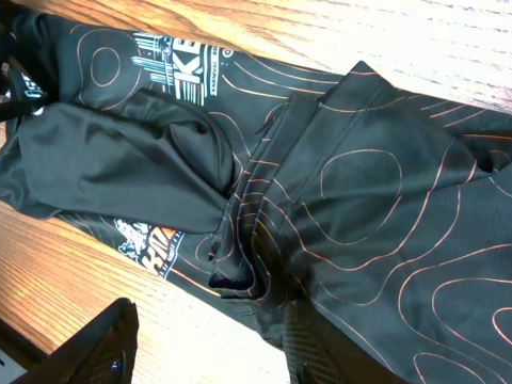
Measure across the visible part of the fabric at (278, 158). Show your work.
Physical span ≈ 18.8 cm
Endpoints: (250, 327), (294, 67)
Apparent span = √((294 - 250)² + (327 - 67)²) = 264 px
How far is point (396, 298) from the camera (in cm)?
20.6
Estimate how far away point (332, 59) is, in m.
0.205
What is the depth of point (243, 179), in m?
0.221
